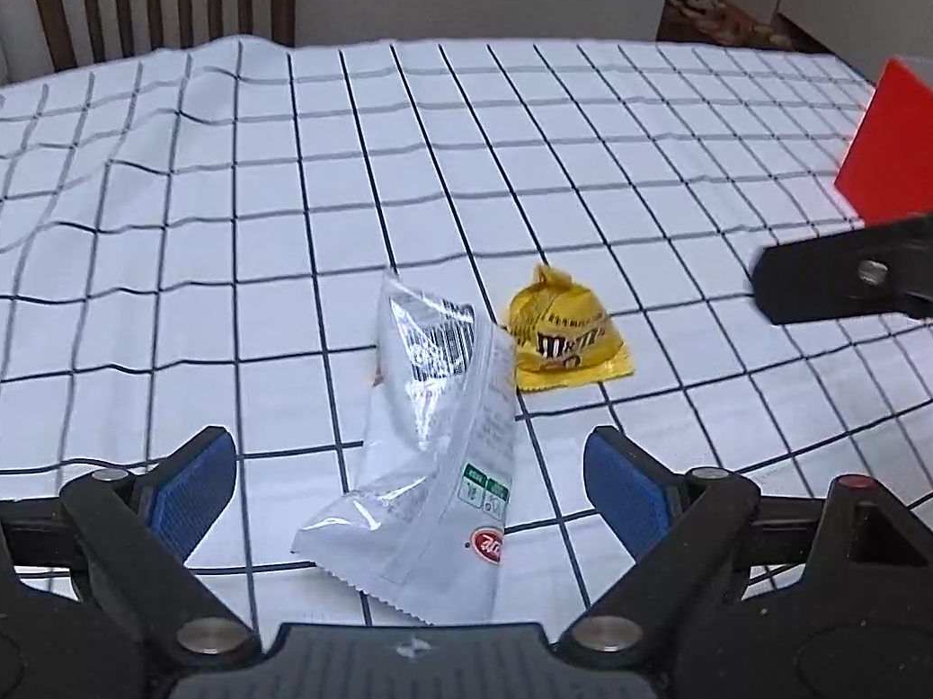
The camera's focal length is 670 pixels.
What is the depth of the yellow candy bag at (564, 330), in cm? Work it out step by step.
Physical size ≈ 5.4 cm
Edge pixels: (549, 264), (577, 387)
Size in pixels = √((577 - 549)² + (387 - 264)²) = 126 px
Depth = focal length · physical size / size in pixels = 670 · 5.4 / 126 = 28.7 cm
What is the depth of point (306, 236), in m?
0.333
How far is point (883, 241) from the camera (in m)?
0.107
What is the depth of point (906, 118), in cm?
32.3
